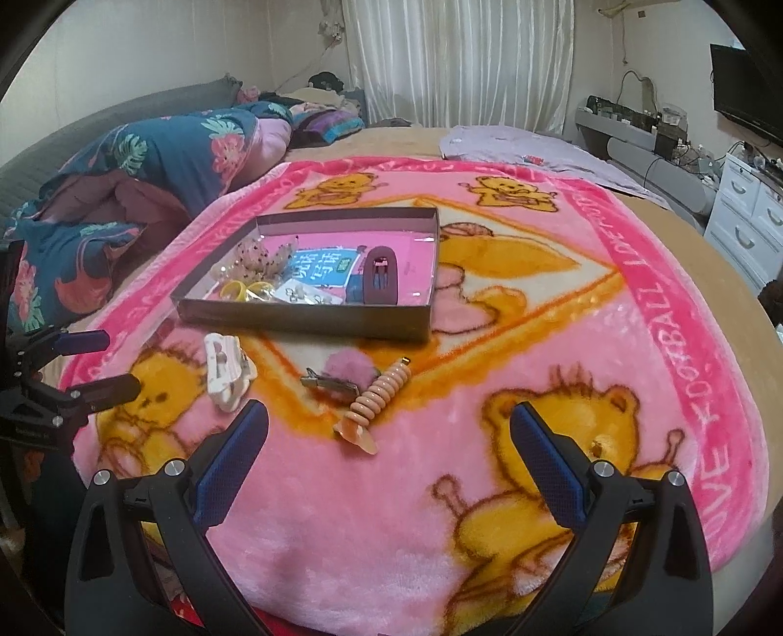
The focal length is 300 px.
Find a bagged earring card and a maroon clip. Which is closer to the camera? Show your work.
Bagged earring card: at (324, 257), depth ≈ 38.0 cm
Maroon clip: at (379, 279), depth ≈ 28.5 cm
Compare the depths: 28.5 < 38.0
Closer to the camera: maroon clip
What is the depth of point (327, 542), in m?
0.146
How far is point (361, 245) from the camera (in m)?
0.404
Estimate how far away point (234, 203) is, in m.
0.605
